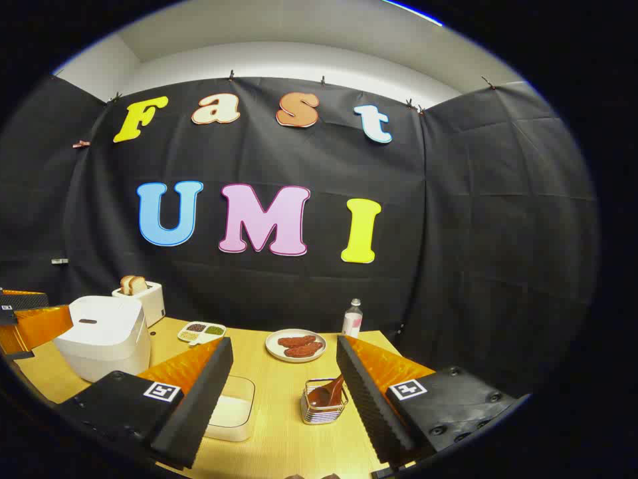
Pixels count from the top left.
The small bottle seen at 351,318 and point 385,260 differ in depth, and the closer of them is the small bottle seen at 351,318.
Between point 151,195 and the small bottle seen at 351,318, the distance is thirty-seven inches.
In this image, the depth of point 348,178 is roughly thirty-five inches.
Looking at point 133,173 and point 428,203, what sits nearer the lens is point 133,173.
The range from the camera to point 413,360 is thirty-four inches.
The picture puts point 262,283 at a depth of thirty-two inches.
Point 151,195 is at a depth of twenty-six inches.
